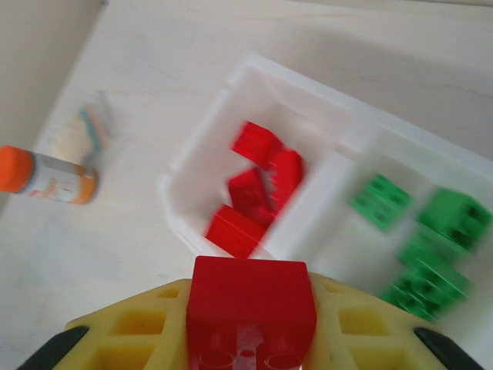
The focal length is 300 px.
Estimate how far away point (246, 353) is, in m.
0.08
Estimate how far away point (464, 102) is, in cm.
24.5
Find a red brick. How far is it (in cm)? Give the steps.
Pixel: (251, 308)
Endpoints: (186, 312), (316, 312)
Apparent size = 316 − 186 = 130 px
True size ≈ 3.0 cm
Depth = focal length × true size / apparent size = 300 × 3.0 / 130 = 6.9 cm
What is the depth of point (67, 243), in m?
0.42
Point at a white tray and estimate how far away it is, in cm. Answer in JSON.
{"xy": [304, 220], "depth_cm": 20.4}
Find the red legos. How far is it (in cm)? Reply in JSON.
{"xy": [257, 181], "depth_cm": 28.6}
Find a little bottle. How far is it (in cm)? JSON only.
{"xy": [49, 177], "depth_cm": 35.8}
